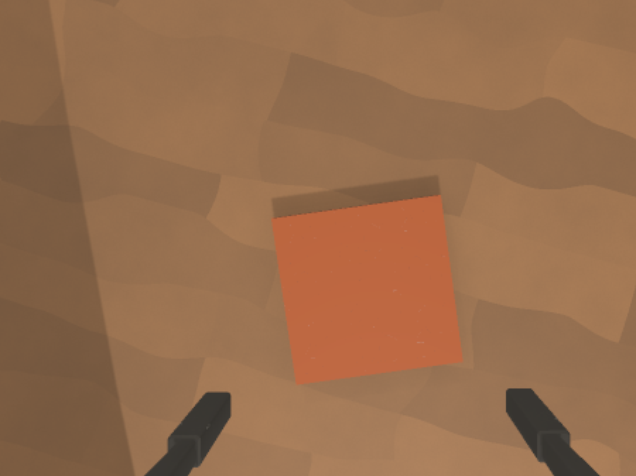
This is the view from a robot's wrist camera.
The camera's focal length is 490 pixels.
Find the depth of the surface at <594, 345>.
Approx. 233 mm.
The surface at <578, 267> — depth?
Approx. 230 mm.
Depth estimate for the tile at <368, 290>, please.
Approx. 235 mm.
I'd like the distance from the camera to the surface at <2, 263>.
Approx. 260 mm.
